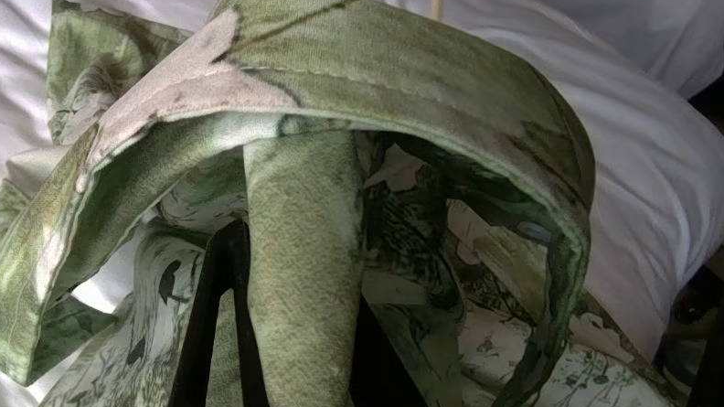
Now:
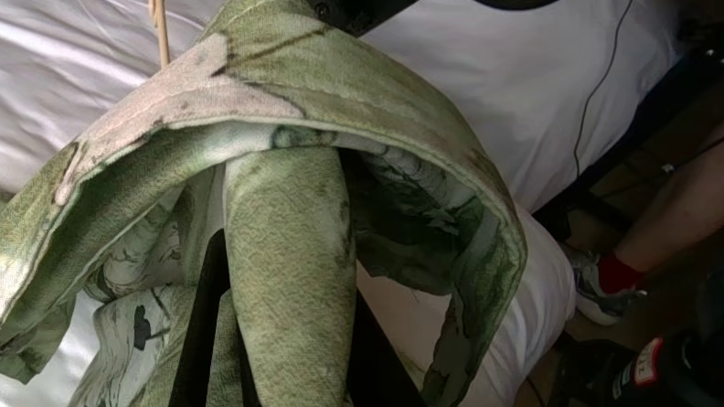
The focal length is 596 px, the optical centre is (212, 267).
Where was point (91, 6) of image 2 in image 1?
out of view
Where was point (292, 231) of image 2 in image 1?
moved
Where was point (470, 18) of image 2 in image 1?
out of view
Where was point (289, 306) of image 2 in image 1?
moved
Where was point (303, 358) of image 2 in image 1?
moved
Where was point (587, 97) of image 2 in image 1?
out of view
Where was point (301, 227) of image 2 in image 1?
moved
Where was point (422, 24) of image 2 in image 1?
out of view
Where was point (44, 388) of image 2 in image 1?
hidden
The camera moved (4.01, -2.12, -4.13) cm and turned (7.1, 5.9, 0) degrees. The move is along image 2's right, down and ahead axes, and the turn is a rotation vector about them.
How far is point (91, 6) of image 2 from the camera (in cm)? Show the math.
Match in image 1: out of view, so can't triangulate
Depth by eye ≈ 56.8 cm
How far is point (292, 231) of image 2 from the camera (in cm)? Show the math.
Match in image 1: it moved, so can't triangulate
Depth by eye ≈ 8.0 cm
